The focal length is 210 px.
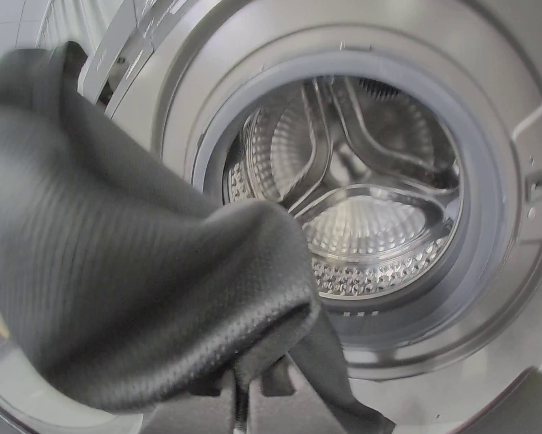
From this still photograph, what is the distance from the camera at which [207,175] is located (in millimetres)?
228

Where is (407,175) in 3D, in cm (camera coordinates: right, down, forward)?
(28.3, -8.1, 39.6)

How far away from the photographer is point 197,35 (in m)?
0.149

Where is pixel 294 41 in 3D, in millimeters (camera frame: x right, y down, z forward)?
(23, -136, 135)

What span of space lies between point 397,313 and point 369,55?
27.2cm

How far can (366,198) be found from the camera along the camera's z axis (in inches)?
18.03

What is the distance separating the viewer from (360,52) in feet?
0.393

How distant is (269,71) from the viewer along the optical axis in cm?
14.8

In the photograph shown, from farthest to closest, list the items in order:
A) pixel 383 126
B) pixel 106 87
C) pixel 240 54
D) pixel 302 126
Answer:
pixel 302 126, pixel 383 126, pixel 106 87, pixel 240 54

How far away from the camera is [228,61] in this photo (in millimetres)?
159

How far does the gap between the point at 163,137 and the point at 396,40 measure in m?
0.257

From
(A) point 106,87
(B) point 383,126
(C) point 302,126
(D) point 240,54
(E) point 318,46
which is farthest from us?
(C) point 302,126

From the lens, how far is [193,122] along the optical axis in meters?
0.206

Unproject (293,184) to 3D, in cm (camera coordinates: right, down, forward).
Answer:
(5.6, -7.8, 50.9)

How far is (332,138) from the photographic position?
411 mm

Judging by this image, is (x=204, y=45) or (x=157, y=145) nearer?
(x=204, y=45)

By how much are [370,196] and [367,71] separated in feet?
1.198

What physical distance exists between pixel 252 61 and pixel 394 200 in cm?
40.8

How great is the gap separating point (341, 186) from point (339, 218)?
79 mm

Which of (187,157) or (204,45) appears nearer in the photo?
(204,45)

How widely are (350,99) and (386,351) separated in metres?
0.419

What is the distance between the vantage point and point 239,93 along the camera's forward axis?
6.52 inches

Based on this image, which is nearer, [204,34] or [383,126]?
[204,34]
